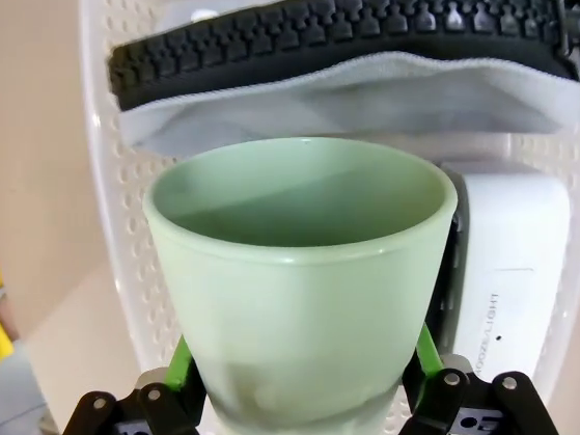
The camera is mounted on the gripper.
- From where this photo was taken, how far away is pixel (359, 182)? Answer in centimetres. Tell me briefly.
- Roughly 12.3cm.
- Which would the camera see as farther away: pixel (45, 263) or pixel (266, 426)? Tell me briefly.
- Pixel (45, 263) lies farther out.
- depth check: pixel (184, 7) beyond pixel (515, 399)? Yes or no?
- yes
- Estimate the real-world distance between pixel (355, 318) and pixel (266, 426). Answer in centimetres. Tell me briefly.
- ~4.9cm
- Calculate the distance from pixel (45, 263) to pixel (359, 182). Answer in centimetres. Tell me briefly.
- Around 27.7cm.
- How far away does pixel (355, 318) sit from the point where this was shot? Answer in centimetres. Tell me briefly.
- Looks like 7.6cm.
